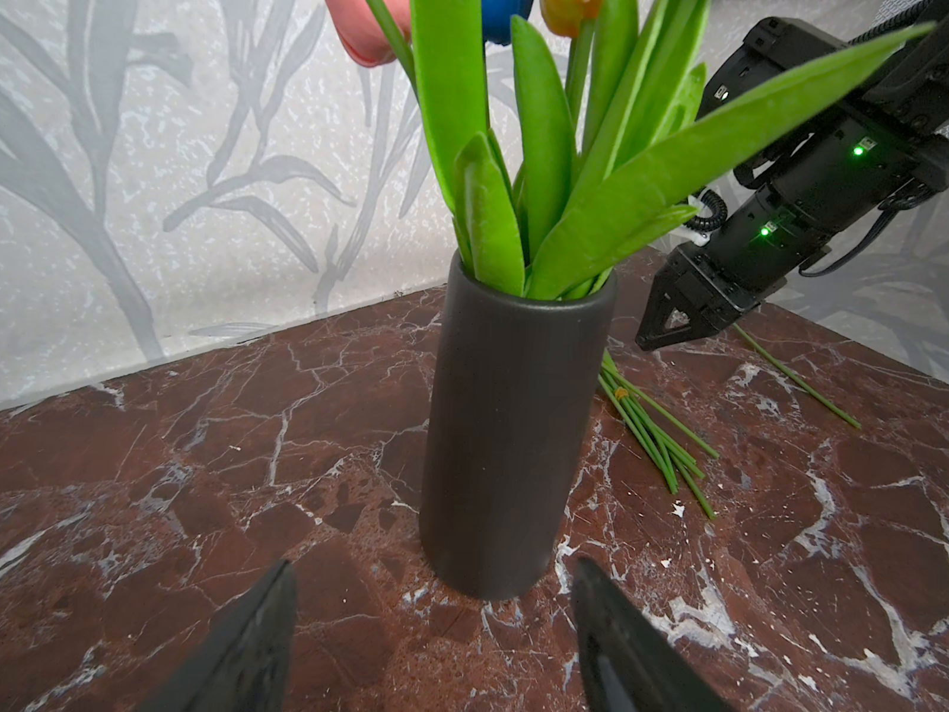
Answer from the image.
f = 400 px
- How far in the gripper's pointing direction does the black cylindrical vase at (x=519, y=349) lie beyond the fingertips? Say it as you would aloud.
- eighty-three millimetres
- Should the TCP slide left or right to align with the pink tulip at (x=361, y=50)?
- left
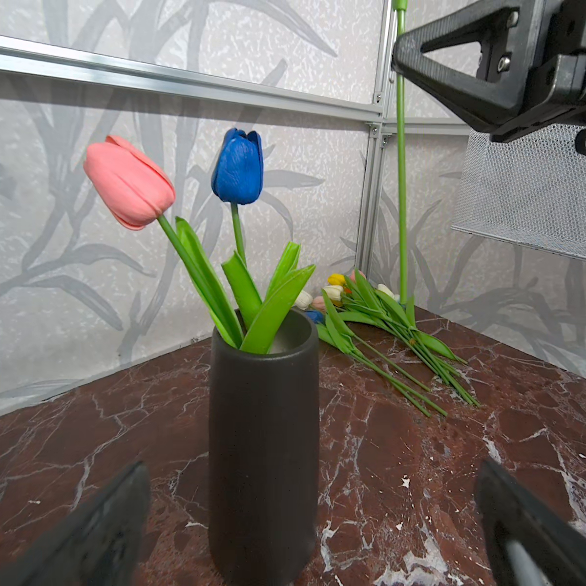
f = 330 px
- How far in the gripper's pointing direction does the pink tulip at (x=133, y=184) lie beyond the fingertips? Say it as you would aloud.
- one hundred twenty millimetres
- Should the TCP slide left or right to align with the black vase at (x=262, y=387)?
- left
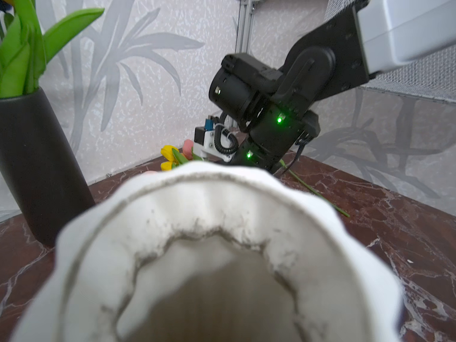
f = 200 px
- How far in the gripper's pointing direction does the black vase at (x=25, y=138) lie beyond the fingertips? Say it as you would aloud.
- one hundred seventy-three millimetres
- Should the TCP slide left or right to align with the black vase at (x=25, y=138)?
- left
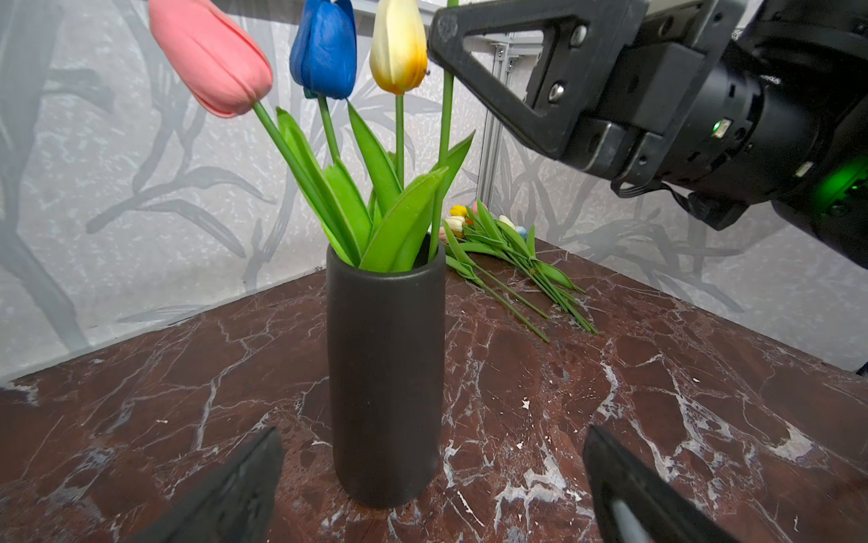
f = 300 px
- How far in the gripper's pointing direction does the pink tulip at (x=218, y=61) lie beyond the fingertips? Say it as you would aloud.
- eighty-nine millimetres
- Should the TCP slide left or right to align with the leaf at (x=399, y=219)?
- left
